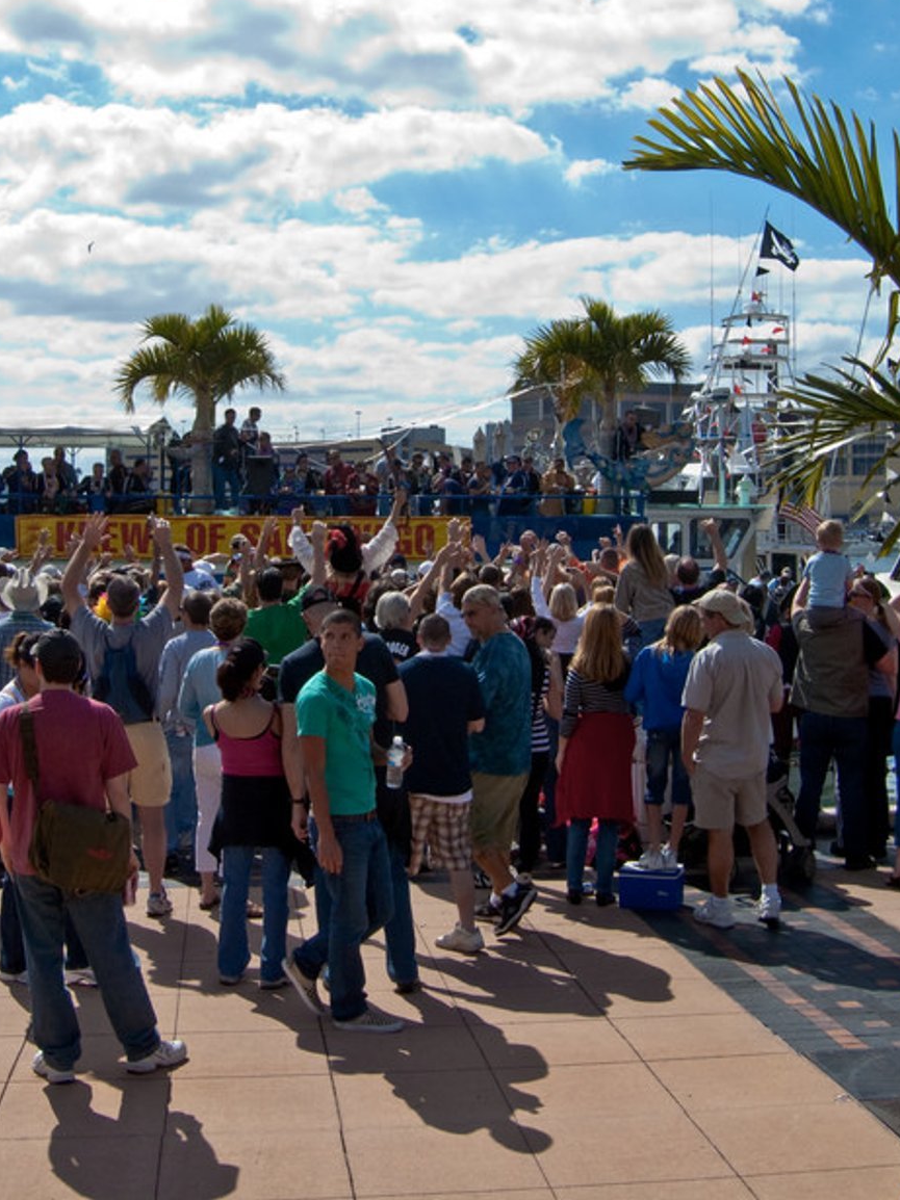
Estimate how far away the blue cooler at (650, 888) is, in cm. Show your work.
Endpoints: (616, 888), (684, 888)
Actual size: about 37.8 cm
Apparent size = 684 - 616 = 68 px
Focal length: about 1450 px
Depth = focal length * actual size / apparent size = 1450 * 37.8 / 68 = 806.0 cm
